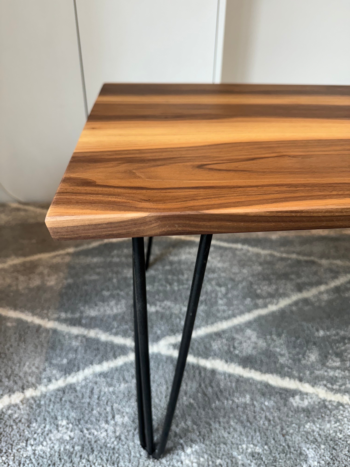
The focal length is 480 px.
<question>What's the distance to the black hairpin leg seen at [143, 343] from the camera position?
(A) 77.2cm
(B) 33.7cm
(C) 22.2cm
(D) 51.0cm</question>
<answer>A</answer>
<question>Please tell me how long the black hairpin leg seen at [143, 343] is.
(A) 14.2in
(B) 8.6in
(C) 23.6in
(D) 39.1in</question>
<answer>A</answer>
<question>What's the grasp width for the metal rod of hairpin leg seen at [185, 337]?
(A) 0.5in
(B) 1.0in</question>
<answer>A</answer>
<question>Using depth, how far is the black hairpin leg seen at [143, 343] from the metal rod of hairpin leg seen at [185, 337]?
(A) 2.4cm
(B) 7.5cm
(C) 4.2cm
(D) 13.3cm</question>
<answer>B</answer>
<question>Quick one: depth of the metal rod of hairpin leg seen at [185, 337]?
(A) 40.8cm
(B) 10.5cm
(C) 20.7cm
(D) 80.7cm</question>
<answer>D</answer>
